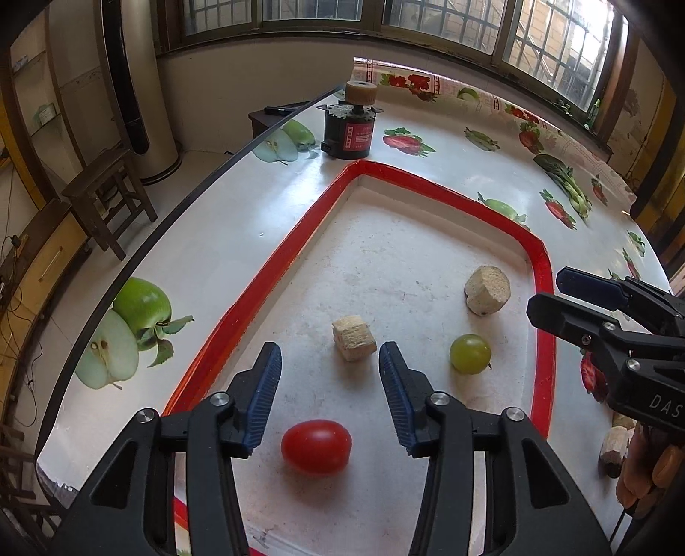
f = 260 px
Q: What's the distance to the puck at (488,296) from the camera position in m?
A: The puck at (488,296) lies at roughly 0.153 m from the camera.
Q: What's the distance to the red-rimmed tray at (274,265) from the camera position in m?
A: The red-rimmed tray at (274,265) lies at roughly 0.161 m from the camera.
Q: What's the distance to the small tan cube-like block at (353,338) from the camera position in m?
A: The small tan cube-like block at (353,338) lies at roughly 0.139 m from the camera.
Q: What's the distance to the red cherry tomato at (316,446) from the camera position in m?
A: The red cherry tomato at (316,446) lies at roughly 0.102 m from the camera.
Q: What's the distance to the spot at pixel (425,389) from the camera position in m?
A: The spot at pixel (425,389) lies at roughly 0.083 m from the camera.
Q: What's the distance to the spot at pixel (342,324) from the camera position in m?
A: The spot at pixel (342,324) lies at roughly 0.145 m from the camera.
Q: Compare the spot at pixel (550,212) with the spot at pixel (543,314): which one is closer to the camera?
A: When the spot at pixel (550,212) and the spot at pixel (543,314) are compared by distance to the camera, the closer is the spot at pixel (543,314).
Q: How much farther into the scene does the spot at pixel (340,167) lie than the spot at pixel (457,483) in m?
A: Subtracting the depth of the spot at pixel (457,483) from that of the spot at pixel (340,167) gives 0.229 m.
